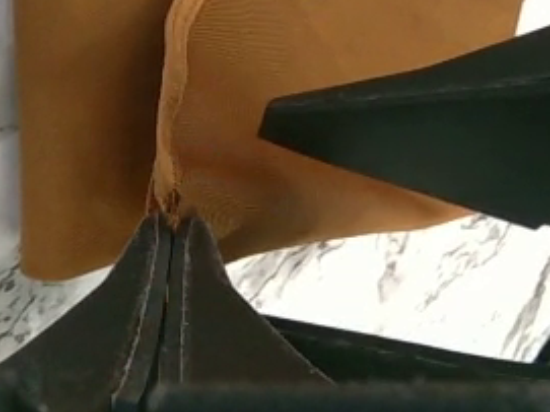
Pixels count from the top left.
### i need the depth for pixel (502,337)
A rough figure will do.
414 mm

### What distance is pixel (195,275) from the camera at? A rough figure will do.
112 mm

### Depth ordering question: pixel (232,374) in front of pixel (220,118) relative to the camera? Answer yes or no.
Yes

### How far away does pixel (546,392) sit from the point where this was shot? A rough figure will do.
35 mm

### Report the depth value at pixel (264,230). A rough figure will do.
218 mm

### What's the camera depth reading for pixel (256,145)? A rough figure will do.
220 mm

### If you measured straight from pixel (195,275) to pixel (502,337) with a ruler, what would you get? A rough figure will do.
331 mm

